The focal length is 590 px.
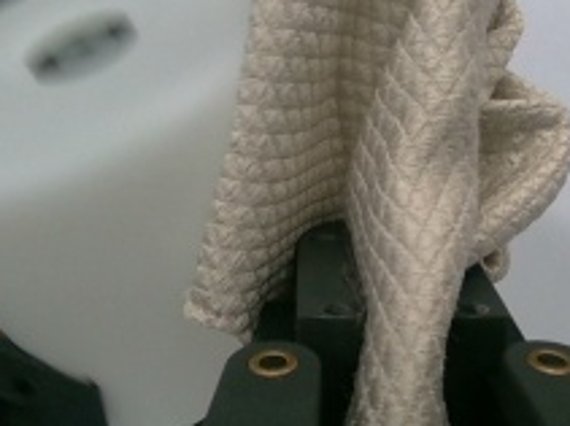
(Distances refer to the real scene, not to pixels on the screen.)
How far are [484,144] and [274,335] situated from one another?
4.6 centimetres

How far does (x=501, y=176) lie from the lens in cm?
9.3

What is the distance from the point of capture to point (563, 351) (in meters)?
0.071

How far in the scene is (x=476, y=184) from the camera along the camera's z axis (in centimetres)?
8.6

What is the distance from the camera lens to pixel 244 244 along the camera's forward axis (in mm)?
92

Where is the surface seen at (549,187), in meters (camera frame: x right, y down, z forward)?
(0.043, -0.004, 0.093)

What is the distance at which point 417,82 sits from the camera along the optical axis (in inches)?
3.19

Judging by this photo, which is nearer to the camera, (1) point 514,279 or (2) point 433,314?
(2) point 433,314

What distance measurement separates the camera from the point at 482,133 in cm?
9.4

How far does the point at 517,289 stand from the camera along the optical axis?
188mm

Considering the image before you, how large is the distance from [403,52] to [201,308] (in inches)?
2.01

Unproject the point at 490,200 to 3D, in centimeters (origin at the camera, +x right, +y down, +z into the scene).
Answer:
(3.3, -0.2, 9.1)

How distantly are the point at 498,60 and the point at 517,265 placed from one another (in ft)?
0.406

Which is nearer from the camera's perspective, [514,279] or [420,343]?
[420,343]

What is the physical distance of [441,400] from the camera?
7.4cm

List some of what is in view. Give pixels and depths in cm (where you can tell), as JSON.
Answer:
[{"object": "cloth", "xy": [393, 119], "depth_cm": 8.4}, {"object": "cylinder", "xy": [55, 187]}]
